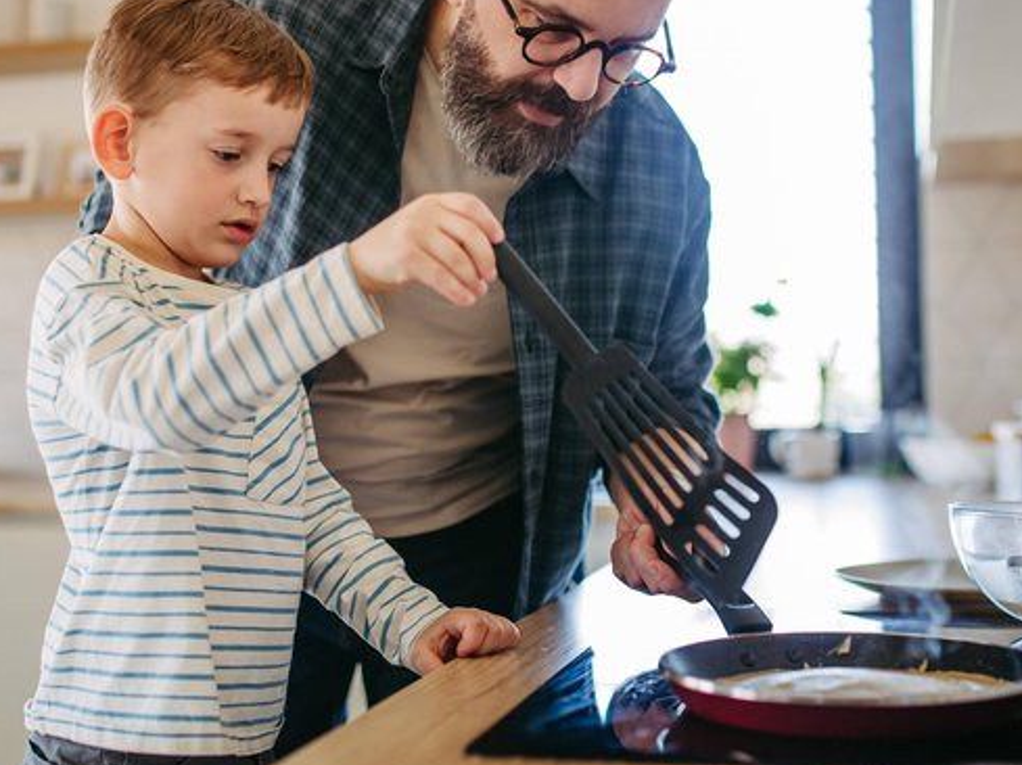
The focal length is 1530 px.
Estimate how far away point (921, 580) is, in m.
1.281
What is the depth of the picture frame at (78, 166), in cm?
336.7
